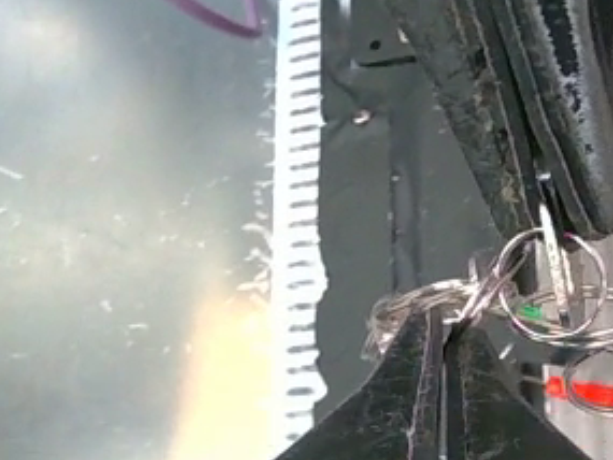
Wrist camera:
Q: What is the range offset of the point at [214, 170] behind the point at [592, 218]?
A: roughly 0.364 meters
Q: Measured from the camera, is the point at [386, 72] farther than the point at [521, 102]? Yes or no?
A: yes
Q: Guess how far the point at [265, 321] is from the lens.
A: roughly 0.446 meters
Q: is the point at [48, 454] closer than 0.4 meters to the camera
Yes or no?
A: no
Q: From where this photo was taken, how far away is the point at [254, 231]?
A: roughly 0.464 meters
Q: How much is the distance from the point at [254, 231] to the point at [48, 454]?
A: roughly 0.164 meters
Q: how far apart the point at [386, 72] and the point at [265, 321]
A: roughly 0.147 meters
